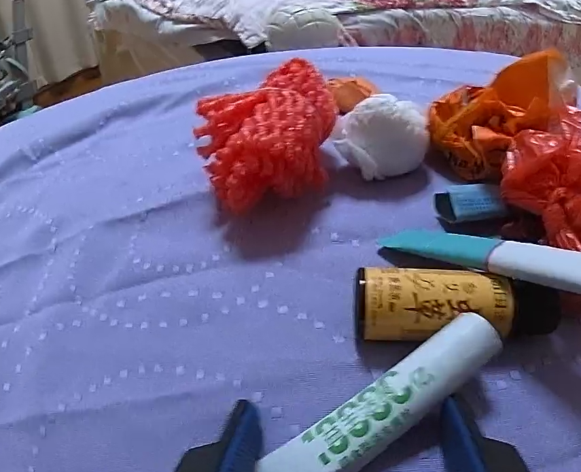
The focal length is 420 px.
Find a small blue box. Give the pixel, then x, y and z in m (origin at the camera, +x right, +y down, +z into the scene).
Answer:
[469,203], at (0.073, -0.015, 0.161)

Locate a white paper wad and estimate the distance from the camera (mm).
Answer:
(381, 136), 183 mm

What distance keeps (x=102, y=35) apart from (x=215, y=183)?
193.6 cm

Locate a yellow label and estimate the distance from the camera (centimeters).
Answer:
(438, 306), 11.9 centimeters

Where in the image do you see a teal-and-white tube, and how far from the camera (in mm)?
(514, 256), 116 mm

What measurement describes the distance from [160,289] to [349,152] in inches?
3.99

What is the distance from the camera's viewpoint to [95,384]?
0.428 ft

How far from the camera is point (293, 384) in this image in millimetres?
124

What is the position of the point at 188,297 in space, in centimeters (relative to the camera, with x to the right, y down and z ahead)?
(-3.9, 2.2, 15.6)

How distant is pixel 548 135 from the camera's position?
13.3 cm

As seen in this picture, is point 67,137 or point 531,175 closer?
point 531,175

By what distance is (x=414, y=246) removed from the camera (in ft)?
0.490

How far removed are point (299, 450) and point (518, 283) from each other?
8.6cm

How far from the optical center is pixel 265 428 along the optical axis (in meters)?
0.115

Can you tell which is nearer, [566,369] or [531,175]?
[566,369]

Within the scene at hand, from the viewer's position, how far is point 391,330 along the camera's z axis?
123mm

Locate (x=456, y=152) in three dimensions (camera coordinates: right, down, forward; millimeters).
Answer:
(80, -44, 194)

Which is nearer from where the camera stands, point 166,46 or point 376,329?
point 376,329

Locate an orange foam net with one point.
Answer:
(266, 138)

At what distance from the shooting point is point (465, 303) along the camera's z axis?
4.63 inches

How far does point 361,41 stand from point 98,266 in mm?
531

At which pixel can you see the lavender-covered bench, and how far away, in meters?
(24, 283), 0.173 meters

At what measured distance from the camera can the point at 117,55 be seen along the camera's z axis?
1.629 metres
